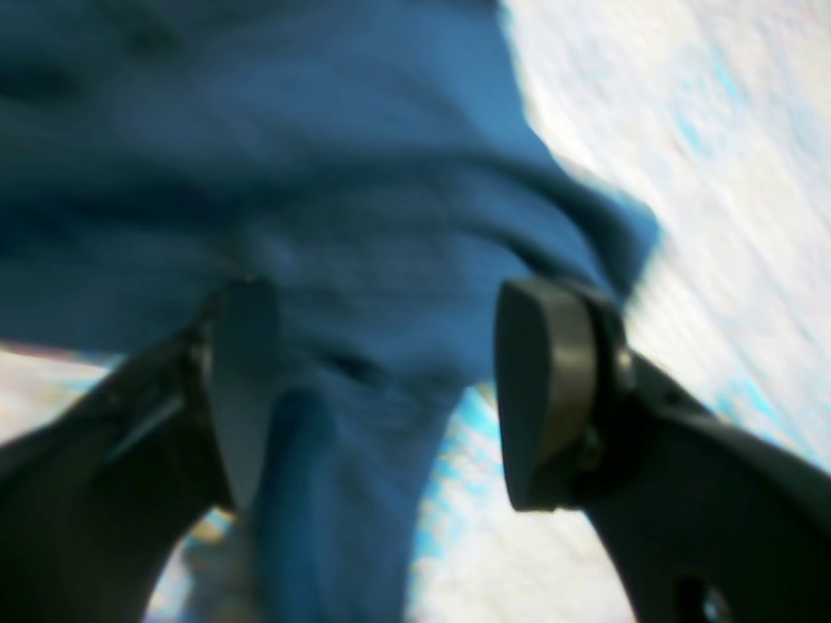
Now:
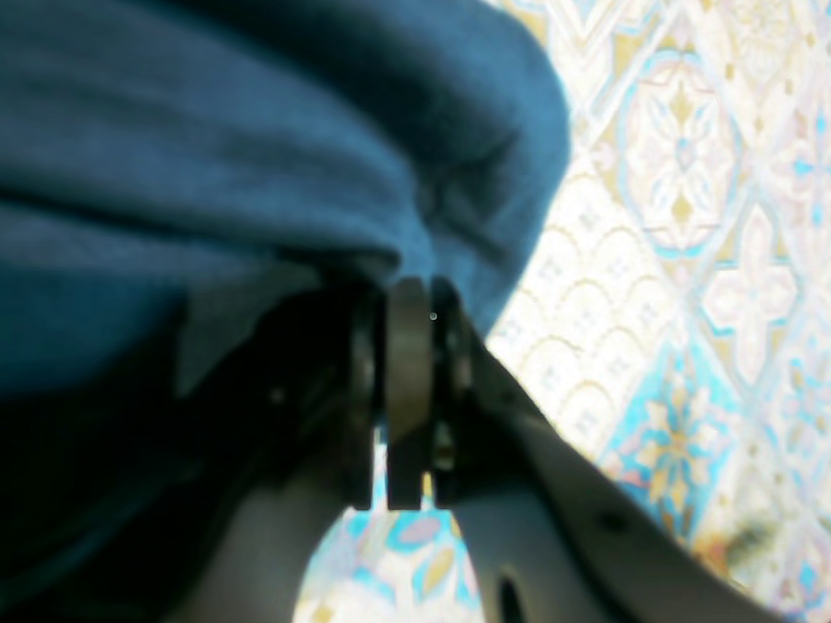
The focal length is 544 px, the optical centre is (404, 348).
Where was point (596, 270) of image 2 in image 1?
[662, 307]
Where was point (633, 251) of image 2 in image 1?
[683, 298]
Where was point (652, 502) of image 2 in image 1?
hidden
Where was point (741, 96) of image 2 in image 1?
[743, 213]
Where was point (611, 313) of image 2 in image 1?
[673, 334]
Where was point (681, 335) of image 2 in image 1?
[719, 356]
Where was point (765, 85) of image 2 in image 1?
[758, 207]
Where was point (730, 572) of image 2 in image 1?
hidden
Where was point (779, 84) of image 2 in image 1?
[768, 206]
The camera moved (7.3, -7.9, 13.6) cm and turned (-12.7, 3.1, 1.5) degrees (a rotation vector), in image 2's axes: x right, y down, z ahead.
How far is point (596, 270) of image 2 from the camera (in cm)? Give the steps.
In image 1: (662, 307)
Lens distortion: small
Corrected for the turn = (662, 307) rotated by (12.7, -3.1, -1.5) degrees = (634, 177)
Parallax in y = 177 - 270 = -93 px
Pixels from centre = 177 - 348 = -171 px
Depth = (focal length · move down - pixels from centre · move ahead) / parallax = (544 · (-7.9) - (-171) · 13.6) / (-93) = (-4297.6 - (-2325.6)) / (-93) = -1972 / (-93) = 21.2 cm
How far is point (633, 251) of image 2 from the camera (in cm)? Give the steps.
In image 1: (683, 298)
Lens distortion: small
Corrected for the turn = (683, 298) rotated by (12.7, -3.1, -1.5) degrees = (656, 168)
Parallax in y = 168 - 251 = -83 px
Pixels from centre = 168 - 348 = -180 px
Depth = (focal length · move down - pixels from centre · move ahead) / parallax = (544 · (-7.9) - (-180) · 13.6) / (-83) = (-4297.6 - (-2448)) / (-83) = -1849.6 / (-83) = 22.3 cm
